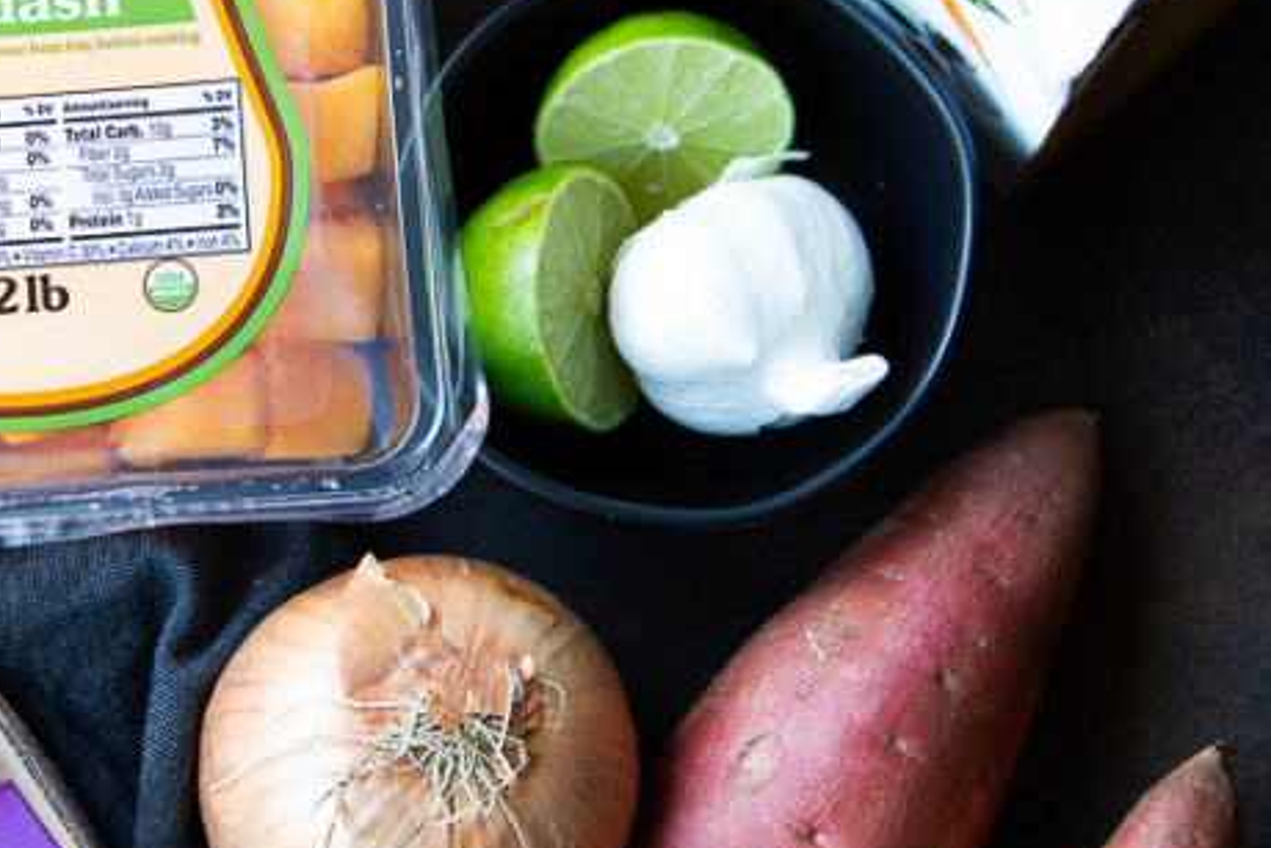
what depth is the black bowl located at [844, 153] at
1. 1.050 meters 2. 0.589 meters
2

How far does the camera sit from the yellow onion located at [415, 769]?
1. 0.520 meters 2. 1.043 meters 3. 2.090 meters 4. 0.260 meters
1

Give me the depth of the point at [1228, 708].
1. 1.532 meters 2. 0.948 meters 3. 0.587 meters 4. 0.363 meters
3

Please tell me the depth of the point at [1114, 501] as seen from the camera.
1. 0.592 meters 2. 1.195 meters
1

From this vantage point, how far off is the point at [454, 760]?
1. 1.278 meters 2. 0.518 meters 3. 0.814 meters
2

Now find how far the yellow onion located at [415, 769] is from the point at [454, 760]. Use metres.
0.008 meters.

